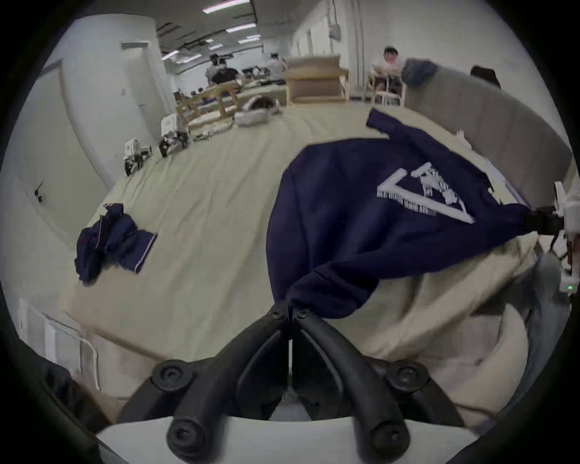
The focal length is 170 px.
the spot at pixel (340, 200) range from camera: 0.251 metres
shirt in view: true
